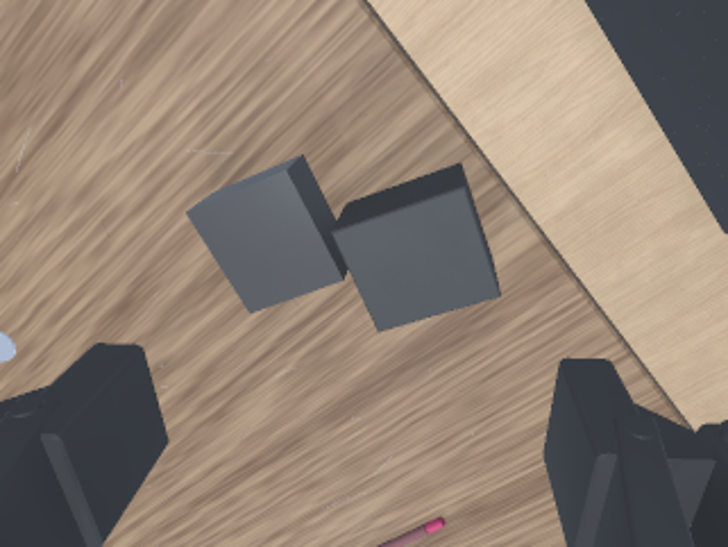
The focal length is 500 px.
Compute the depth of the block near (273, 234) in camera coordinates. about 0.236 m
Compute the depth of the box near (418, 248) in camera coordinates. about 0.216 m
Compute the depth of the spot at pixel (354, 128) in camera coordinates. about 0.239 m
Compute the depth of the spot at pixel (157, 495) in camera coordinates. about 0.375 m
